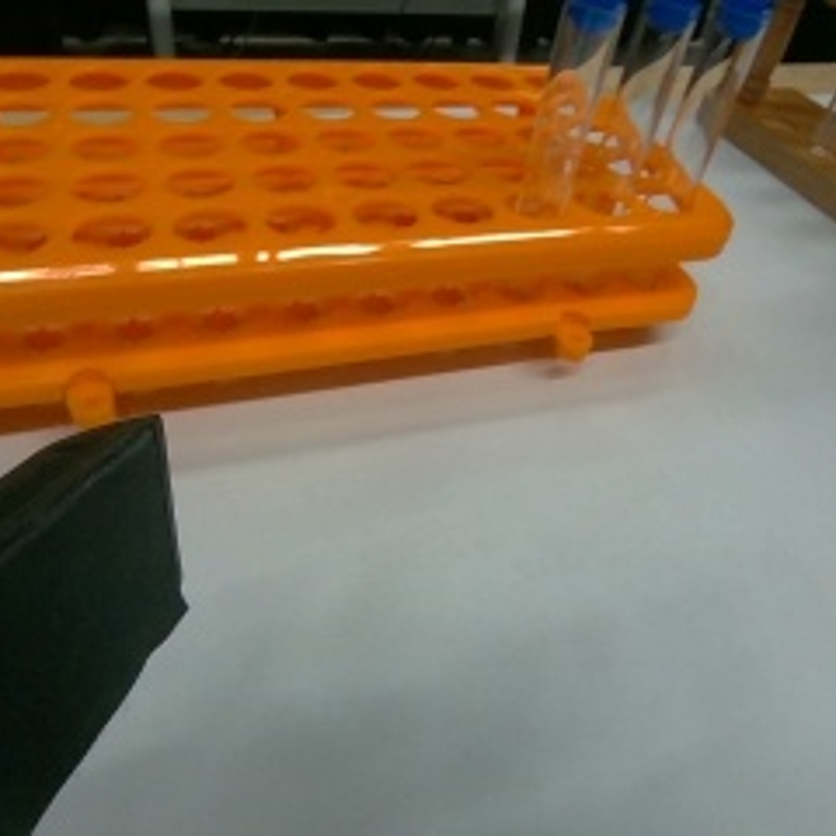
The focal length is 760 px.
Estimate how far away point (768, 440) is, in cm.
23.5
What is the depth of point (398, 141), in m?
0.241
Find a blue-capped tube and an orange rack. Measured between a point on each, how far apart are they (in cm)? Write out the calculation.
Blue-capped tube: pixel (590, 43), depth: about 18.2 cm
Orange rack: pixel (85, 231), depth: about 18.2 cm
Offset in the image plane: about 13.0 cm
Depth offset = 18.2 - 18.2 = 0.0 cm
Total distance = sqrt(offset in the image plane^2 + depth offset^2) = sqrt(13.0^2 + 0.0^2) = 13.0 cm
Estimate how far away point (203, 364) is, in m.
0.195
